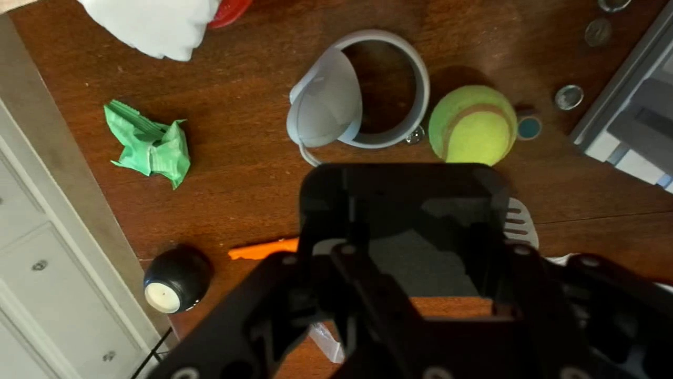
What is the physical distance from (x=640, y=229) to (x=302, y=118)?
0.32m

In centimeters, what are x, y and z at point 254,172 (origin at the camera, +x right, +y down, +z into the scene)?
(-8.6, -1.8, 38.8)

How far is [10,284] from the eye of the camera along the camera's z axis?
1272 millimetres

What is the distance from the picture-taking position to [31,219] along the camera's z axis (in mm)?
1376

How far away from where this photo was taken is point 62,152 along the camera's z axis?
55.50 inches

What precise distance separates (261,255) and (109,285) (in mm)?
1472

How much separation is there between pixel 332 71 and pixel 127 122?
0.690 ft

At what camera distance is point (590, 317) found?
0.378ft

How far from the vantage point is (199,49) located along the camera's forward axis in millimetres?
344

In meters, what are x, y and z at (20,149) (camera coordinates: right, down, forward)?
(-1.144, -0.150, 1.384)

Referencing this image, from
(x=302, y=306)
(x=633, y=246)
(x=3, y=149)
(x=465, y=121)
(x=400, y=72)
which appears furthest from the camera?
(x=3, y=149)

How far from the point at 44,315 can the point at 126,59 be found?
1.40m

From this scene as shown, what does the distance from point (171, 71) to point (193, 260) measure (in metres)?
0.20

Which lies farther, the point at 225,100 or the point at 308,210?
the point at 225,100

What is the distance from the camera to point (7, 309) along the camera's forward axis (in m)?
1.25

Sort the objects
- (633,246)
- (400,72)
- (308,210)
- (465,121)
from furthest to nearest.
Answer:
1. (633,246)
2. (400,72)
3. (465,121)
4. (308,210)

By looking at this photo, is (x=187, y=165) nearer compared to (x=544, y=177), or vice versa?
(x=544, y=177)

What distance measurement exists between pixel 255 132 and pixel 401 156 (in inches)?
5.51

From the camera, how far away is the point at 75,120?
404 mm

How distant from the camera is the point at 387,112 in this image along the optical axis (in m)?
0.34

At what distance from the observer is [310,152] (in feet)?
1.20

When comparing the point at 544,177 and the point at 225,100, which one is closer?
the point at 544,177

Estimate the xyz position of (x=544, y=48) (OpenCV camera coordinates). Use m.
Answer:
(0.155, -0.108, 0.292)
